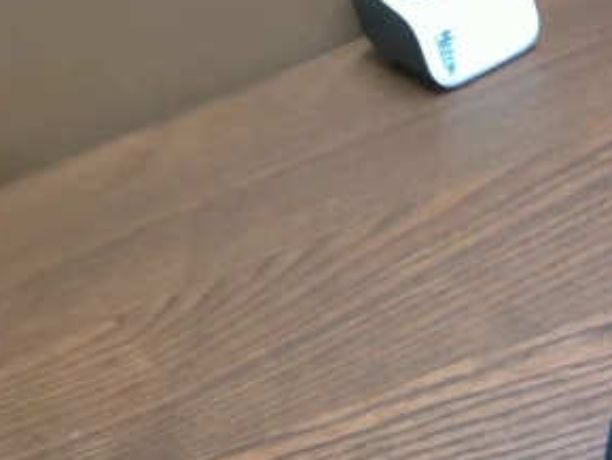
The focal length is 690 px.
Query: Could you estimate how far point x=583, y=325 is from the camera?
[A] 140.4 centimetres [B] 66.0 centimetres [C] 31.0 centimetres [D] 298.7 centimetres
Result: [C]
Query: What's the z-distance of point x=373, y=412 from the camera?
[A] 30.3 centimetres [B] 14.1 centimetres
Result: [A]
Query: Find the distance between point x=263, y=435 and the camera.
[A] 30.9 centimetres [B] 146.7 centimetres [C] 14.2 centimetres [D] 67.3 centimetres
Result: [A]
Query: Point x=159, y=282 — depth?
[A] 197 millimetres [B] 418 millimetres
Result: [B]
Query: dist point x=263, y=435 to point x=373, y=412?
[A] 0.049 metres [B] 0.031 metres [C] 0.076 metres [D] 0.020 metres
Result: [A]
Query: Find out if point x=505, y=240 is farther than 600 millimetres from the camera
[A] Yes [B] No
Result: [B]
